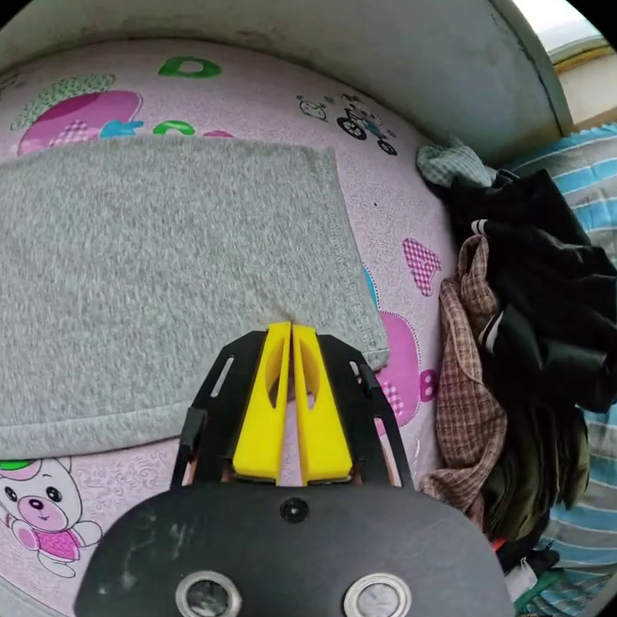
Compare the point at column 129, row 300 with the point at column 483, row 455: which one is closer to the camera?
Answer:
the point at column 129, row 300
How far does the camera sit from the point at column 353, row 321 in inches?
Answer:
8.3 inches
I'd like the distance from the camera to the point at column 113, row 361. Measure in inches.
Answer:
4.6 inches
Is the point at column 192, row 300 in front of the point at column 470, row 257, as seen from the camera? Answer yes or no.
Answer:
yes
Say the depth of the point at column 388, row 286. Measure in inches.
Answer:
9.9 inches
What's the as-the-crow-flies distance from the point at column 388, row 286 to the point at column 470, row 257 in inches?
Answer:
5.8 inches
